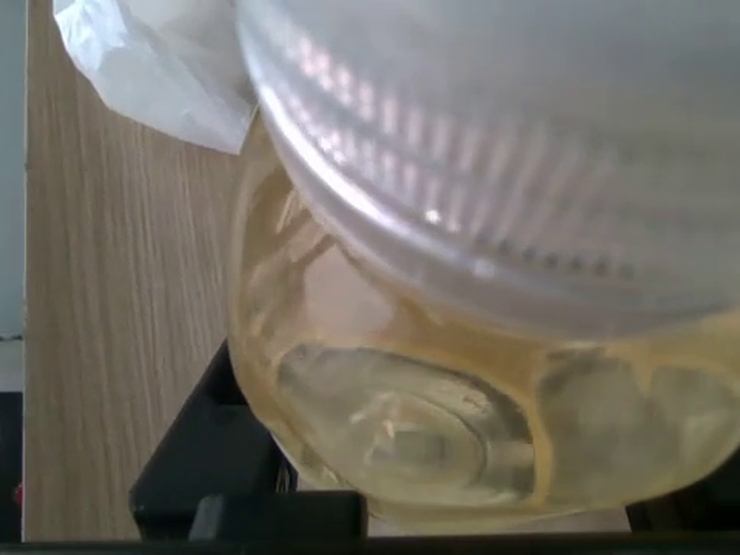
### Give me the range from the camera to pixel (145,114). (in m) Round it.
0.30 metres

### What's the depth of pixel (119,50) in this frame (m)? Round it.
0.26 metres

### what is distance of pixel (178,99) to the camera
(in m) Round it.
0.28 metres

### From pixel (124,158), how far is pixel (232,124) (m)? Round it.
0.06 metres

### what depth is pixel (232,124) at
(in m) Round it.
0.28 metres

### Find the distance between pixel (125,174) and the camera. (in m) Round it.
0.28 metres

### Camera distance of pixel (124,158) (m)? Round it.
0.29 metres

### Distance of pixel (110,154) from the lens (m)? Round it.
0.28 metres

